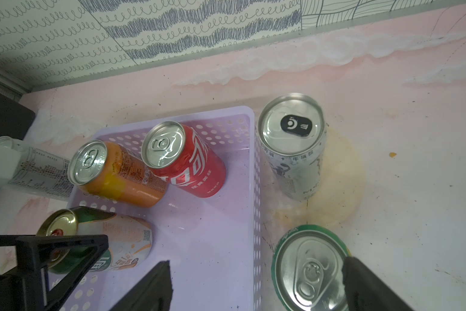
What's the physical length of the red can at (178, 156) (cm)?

12

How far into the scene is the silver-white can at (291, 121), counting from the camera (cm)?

16

